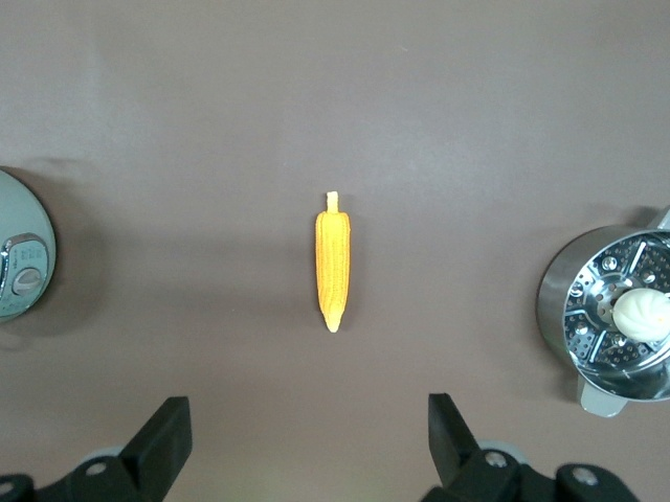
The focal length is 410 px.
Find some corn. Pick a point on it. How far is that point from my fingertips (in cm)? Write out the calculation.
Where the fingertips would meet: pixel (310, 400), depth ≈ 16.4 cm
Corn: pixel (332, 260), depth ≈ 58.4 cm
Forward = object depth - fingertip depth = 58.4 - 16.4 = 42.0 cm
Right of the fingertips ≈ 0.3 cm
Down from the fingertips ≈ -4.8 cm
Straight-line distance = sqrt(forward^2 + right^2 + down^2) = sqrt(42.0^2 + 0.3^2 + (-4.8)^2) = 42.3 cm
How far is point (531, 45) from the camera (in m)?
0.567
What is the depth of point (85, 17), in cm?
59.2
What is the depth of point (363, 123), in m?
0.594
